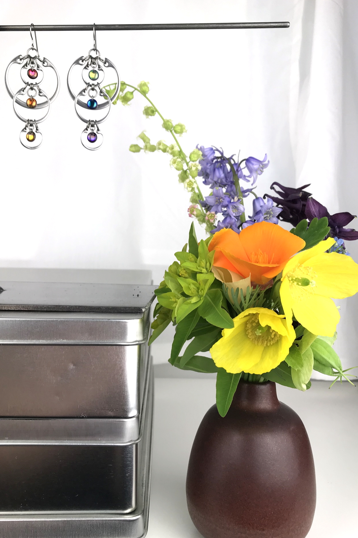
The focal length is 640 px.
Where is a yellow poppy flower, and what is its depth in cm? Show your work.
Position in the image: (254, 342)
Opposite edges: (214, 361), (291, 325)
Apparent size = sqrt((291 - 214)^2 + (361 - 325)^2) = 85 px
Actual size: about 4.0 cm
Depth = focal length * actual size / apparent size = 640 * 4.0 / 85 = 30.1 cm
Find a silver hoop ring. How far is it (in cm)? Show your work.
Position in the image: (20, 61)
Opposite edges: (6, 70), (59, 90)
Apparent size = sqrt((59 - 6)^2 + (90 - 70)^2) = 57 px
Actual size: about 3.2 cm
Depth = focal length * actual size / apparent size = 640 * 3.2 / 57 = 35.9 cm
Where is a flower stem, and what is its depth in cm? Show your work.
Position in the image: (170, 131)
Opposite edges: (123, 81), (203, 209)
Apparent size = sqrt((203 - 123)^2 + (209 - 81)^2) = 151 px
Actual size: about 8.7 cm
Depth = focal length * actual size / apparent size = 640 * 8.7 / 151 = 36.9 cm
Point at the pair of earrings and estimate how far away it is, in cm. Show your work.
Position in the image: (44, 102)
Opposite edges: (7, 90), (115, 97)
Apparent size = sqrt((115 - 7)^2 + (97 - 90)^2) = 108 px
Actual size: about 6.2 cm
Depth = focal length * actual size / apparent size = 640 * 6.2 / 108 = 36.7 cm
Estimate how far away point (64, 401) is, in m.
0.33
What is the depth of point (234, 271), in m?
0.30
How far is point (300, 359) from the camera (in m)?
0.30
